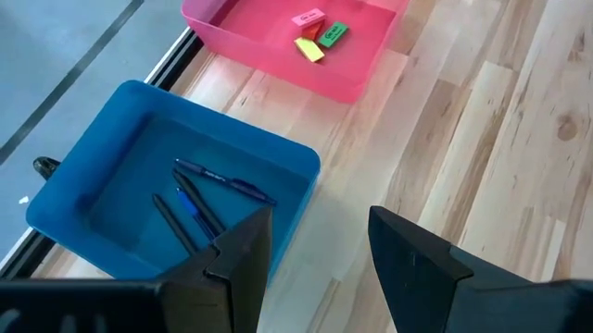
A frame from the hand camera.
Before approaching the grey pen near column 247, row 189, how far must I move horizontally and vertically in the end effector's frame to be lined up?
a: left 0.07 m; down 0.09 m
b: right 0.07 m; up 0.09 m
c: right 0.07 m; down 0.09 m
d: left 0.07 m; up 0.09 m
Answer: a
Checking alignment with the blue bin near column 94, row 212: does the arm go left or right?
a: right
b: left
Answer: b
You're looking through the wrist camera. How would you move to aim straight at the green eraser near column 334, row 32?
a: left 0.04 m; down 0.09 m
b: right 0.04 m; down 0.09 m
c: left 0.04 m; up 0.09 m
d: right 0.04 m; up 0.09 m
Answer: d
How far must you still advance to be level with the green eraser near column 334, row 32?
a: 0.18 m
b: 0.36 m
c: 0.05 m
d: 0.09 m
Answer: b
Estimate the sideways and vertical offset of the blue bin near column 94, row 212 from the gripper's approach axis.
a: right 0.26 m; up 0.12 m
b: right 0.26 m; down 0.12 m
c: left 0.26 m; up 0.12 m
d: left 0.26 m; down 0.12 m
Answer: d
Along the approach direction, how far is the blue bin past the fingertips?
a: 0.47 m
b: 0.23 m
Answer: b
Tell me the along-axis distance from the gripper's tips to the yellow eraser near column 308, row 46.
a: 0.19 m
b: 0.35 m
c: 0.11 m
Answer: b
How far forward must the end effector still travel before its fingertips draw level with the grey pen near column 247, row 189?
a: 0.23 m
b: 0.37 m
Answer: a
